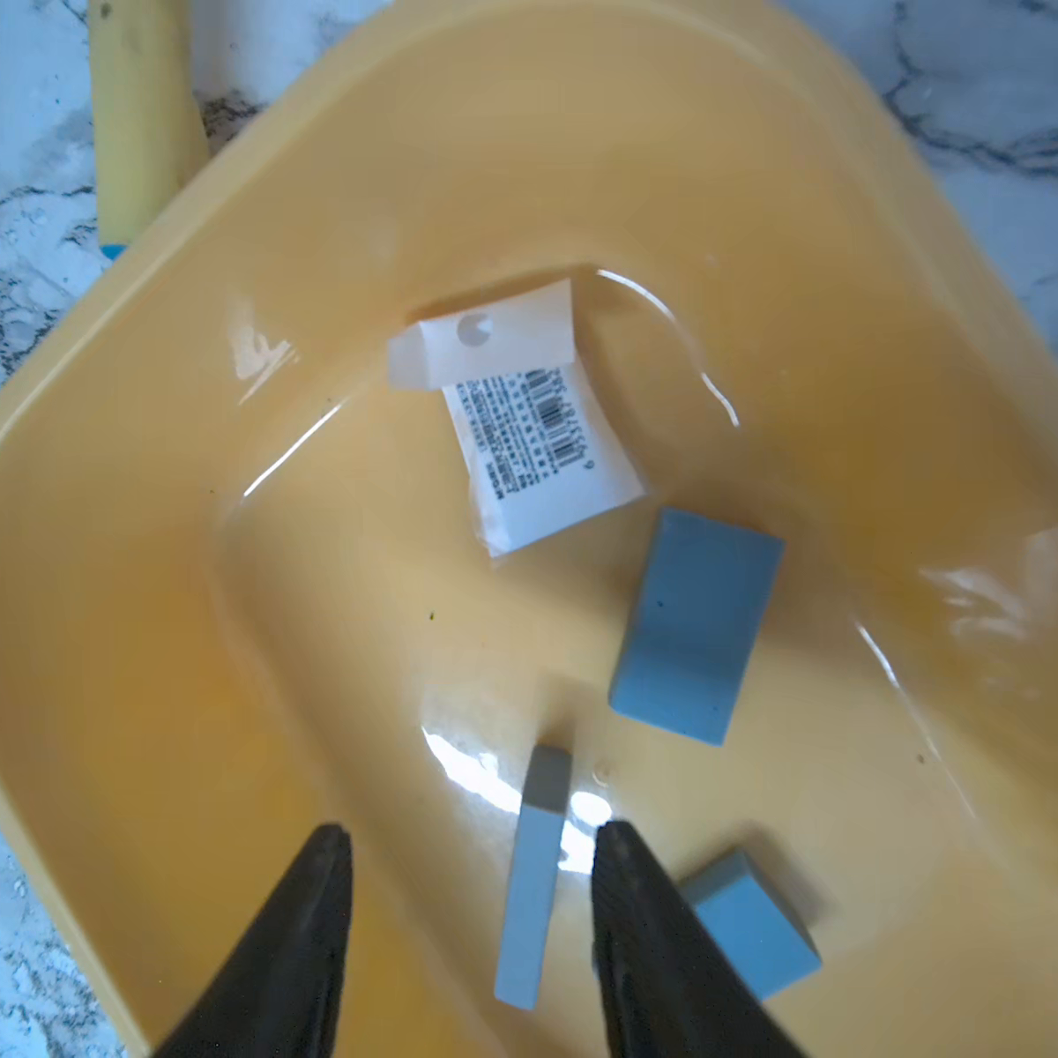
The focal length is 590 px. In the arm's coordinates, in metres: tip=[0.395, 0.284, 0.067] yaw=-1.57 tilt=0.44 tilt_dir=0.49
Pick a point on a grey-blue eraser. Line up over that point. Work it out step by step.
Grey-blue eraser: pixel (696, 619)
Spot straight below the gripper: (506, 725)
Error right in the image ~ 0.041 m
Error up in the image ~ 0.030 m
Image right, in the arm's axes = (cos(yaw), sin(yaw)) = (cos(-1.57), sin(-1.57)) = (0.001, -1.000)
Image up, in the arm's axes = (-sin(yaw), cos(yaw)) = (1.000, 0.001)
Move = error right * image right + error up * image up = 0.041 * (0.001, -1.000) + 0.030 * (1.000, 0.001) = (0.030, -0.041) m
New position = tip + move = (0.395, 0.284) + (0.030, -0.041) = (0.425, 0.243) m
Length of the move = sqrt(0.030**2 + (-0.041)**2) = 0.051 m
Lined up already (within 0.02 m)? 0.051 >= 0.02, so no
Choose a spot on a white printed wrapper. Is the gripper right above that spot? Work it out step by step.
White printed wrapper: pixel (549, 465)
Spot straight below the gripper: (506, 725)
Error right in the image ~ 0.010 m
Error up in the image ~ 0.060 m
Image right, in the arm's axes = (cos(yaw), sin(yaw)) = (cos(-1.57), sin(-1.57)) = (0.001, -1.000)
Image up, in the arm's axes = (-sin(yaw), cos(yaw)) = (1.000, 0.001)
Move = error right * image right + error up * image up = 0.010 * (0.001, -1.000) + 0.060 * (1.000, 0.001) = (0.060, -0.010) m
New position = tip + move = (0.395, 0.284) + (0.060, -0.010) = (0.455, 0.274) m
Length of the move = sqrt(0.060**2 + (-0.010)**2) = 0.061 m
Lined up (within 0.02 m)? 0.061 >= 0.02, so no
